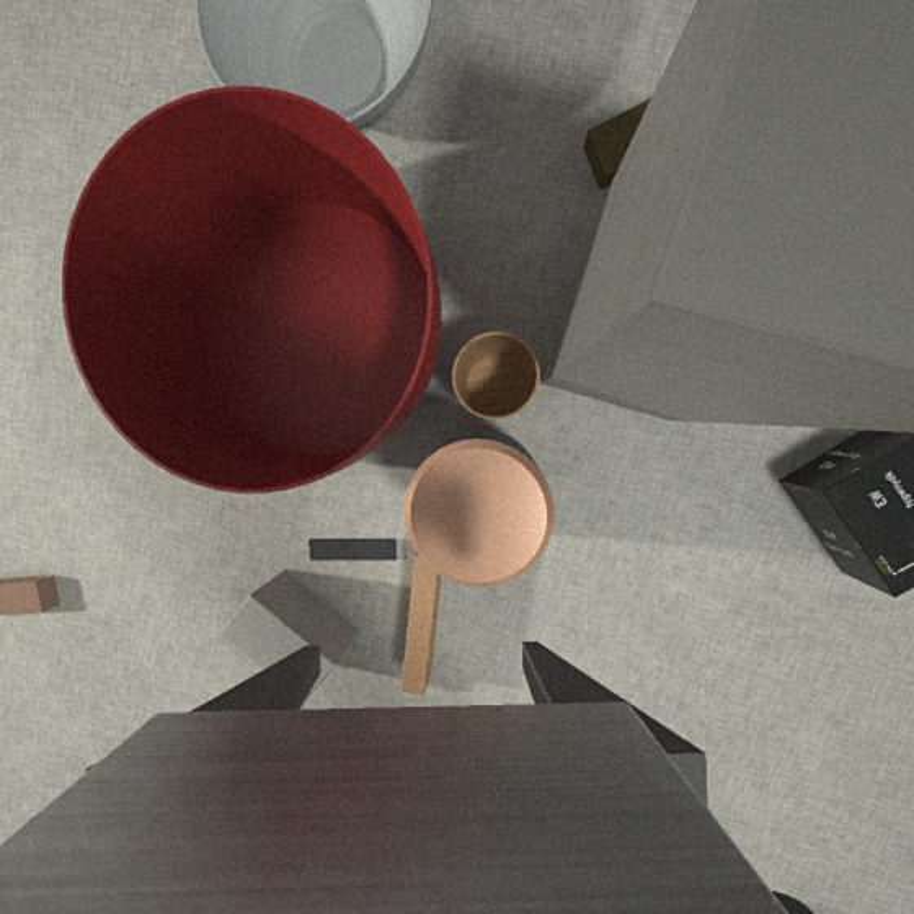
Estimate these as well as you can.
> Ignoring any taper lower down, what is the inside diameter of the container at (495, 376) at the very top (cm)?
4.6 cm
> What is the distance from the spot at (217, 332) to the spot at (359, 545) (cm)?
19.5 cm
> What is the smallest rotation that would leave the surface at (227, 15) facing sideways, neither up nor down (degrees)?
33 degrees
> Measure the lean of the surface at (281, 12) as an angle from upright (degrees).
53 degrees
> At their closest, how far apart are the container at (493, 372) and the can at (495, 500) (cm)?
0.9 cm
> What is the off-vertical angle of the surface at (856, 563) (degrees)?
0 degrees
